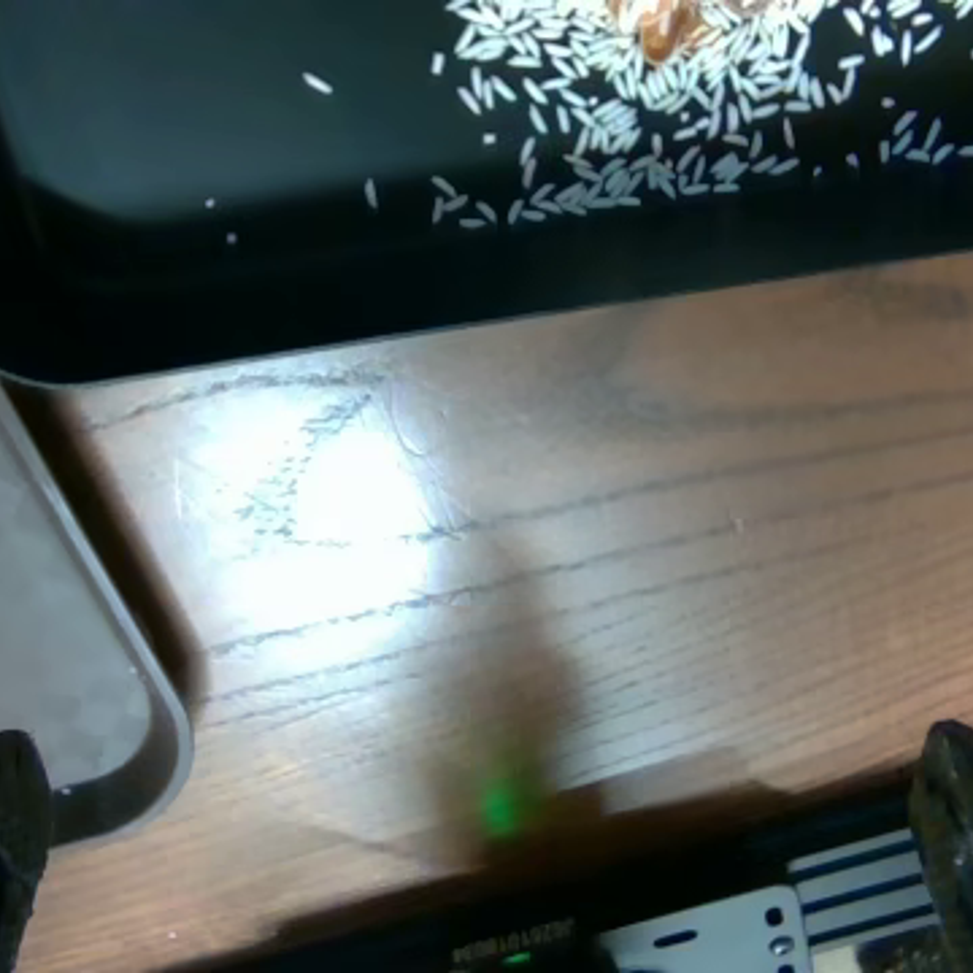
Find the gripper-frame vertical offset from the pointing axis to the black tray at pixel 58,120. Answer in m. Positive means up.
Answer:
0.064
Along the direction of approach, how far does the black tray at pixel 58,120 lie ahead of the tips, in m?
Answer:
0.133
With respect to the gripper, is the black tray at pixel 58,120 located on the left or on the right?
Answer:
left
